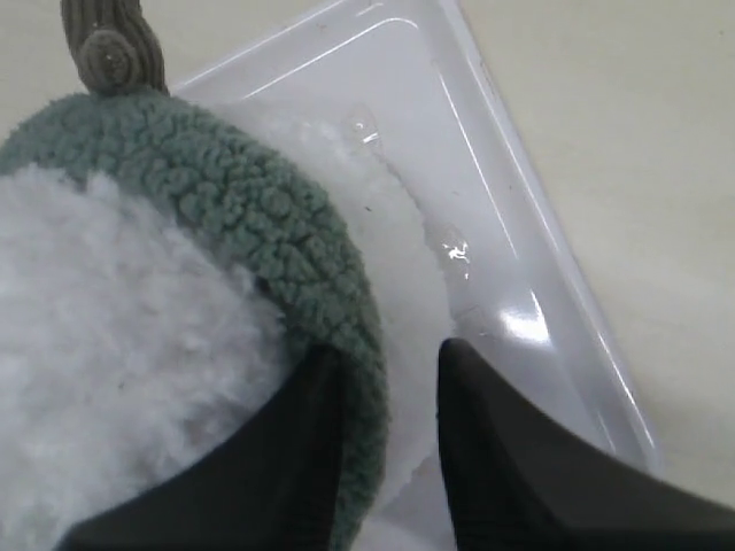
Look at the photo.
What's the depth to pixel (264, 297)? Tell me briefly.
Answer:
11.2cm.
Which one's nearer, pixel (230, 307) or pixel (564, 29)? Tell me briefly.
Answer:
Pixel (230, 307), it seems.
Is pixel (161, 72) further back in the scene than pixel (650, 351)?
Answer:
Nope
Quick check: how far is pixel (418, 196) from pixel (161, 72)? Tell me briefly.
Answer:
roughly 13.8cm
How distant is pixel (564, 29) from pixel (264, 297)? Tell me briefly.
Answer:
It comes to 20.3cm.
